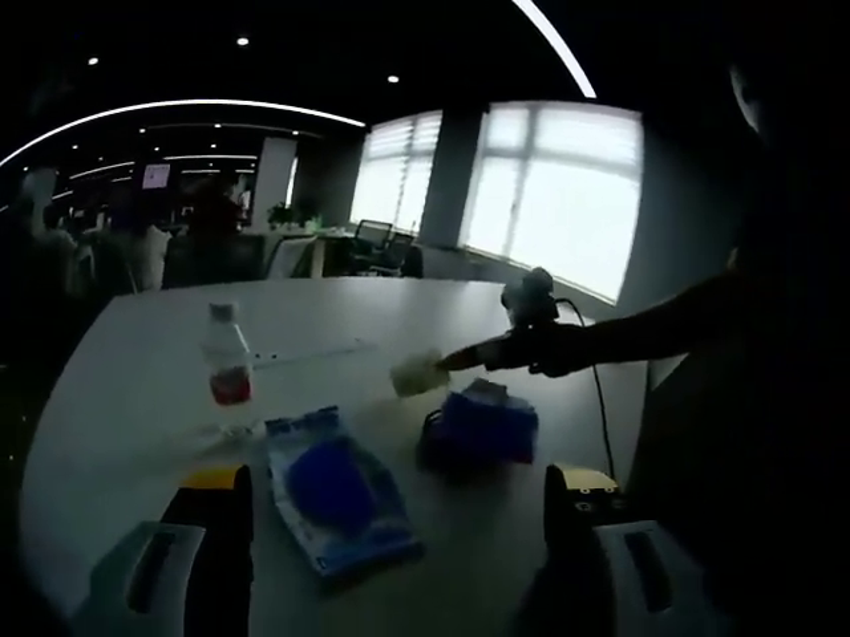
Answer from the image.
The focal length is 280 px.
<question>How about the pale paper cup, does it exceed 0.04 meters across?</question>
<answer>yes</answer>
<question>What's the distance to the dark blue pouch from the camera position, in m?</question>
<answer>Approximately 0.334 meters.</answer>
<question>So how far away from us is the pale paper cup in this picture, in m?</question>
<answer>0.415 meters from the camera.</answer>
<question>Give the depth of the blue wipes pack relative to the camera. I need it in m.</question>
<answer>The depth is 0.248 meters.</answer>
